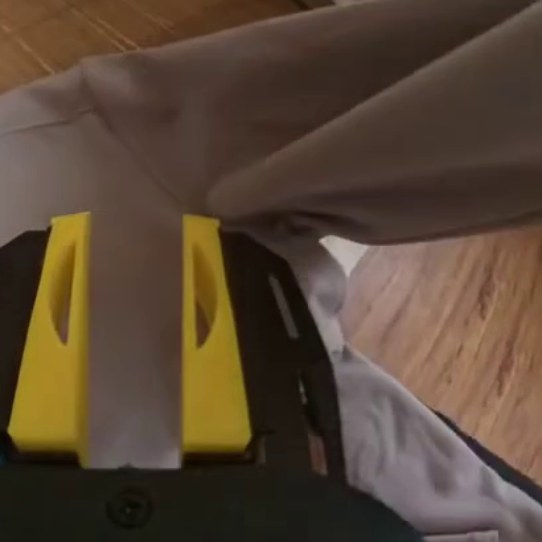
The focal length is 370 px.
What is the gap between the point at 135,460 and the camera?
0.644 ft

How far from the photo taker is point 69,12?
27.9 cm

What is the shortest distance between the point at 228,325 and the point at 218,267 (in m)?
0.019

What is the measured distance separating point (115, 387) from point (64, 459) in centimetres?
15.8

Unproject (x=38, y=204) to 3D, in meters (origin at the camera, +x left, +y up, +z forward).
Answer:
(0.153, 0.042, 0.212)

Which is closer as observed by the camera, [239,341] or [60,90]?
[239,341]

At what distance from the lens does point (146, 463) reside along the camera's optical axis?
197 millimetres

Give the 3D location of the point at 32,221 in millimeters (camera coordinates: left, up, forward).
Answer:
(155, 30, 208)

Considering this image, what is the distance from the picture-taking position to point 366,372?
26.1cm

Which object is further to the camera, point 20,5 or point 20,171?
point 20,5

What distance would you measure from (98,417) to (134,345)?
48 mm

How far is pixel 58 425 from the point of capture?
0.059m

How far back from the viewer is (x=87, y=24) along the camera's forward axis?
28.1cm

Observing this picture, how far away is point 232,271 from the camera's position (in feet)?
0.326

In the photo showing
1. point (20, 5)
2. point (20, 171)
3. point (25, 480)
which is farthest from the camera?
point (20, 5)

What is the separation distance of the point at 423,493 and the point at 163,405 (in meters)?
0.182

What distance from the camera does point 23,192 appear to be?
0.210 metres

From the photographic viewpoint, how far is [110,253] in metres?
0.221

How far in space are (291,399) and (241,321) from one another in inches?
0.86

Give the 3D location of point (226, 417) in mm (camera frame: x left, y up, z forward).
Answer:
(7, -28, 70)

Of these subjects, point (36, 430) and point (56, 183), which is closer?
point (36, 430)

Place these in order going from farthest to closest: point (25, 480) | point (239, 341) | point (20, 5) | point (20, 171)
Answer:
point (20, 5), point (20, 171), point (239, 341), point (25, 480)
